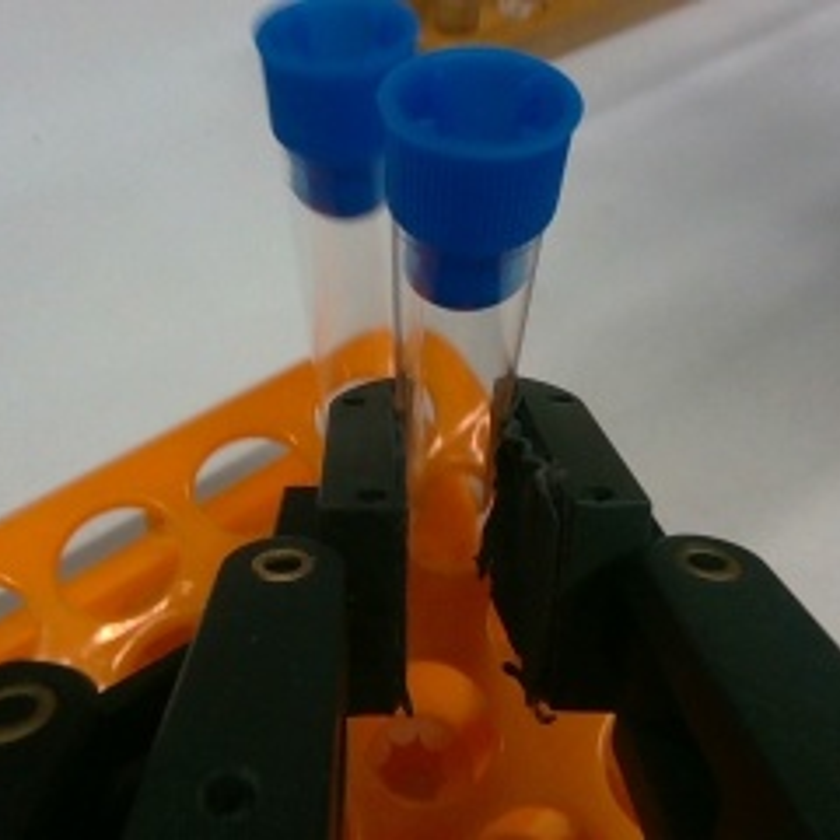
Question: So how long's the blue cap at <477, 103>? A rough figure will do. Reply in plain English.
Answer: End to end, the blue cap at <477, 103> spans about 20 millimetres.

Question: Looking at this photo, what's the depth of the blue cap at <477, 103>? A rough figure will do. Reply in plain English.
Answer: The blue cap at <477, 103> sits 58 millimetres from the camera.

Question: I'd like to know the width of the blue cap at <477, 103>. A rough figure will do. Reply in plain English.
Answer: A grasp on the blue cap at <477, 103> requires a jaw opening of about 13 millimetres.

